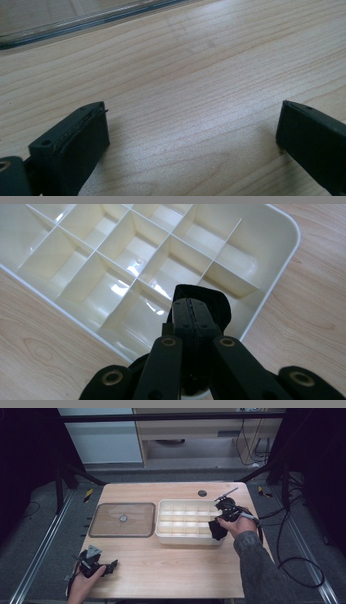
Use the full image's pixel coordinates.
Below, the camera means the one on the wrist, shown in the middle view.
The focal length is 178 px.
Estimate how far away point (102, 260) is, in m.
0.21
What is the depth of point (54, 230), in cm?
20.0
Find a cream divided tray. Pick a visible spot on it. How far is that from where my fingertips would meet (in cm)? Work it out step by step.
Where the fingertips would meet: at (186, 315), depth ~ 11.2 cm
Cream divided tray: at (281, 265), depth ~ 16.6 cm
Ahead = object depth - fingertip depth = 16.6 - 11.2 = 5.4 cm
Right of the fingertips ~ 9.3 cm
Down from the fingertips ~ -4.3 cm
Straight-line distance = sqrt(ahead**2 + right**2 + down**2) = sqrt(5.4**2 + 9.3**2 + (-4.3)**2) = 11.6 cm
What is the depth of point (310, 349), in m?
0.22
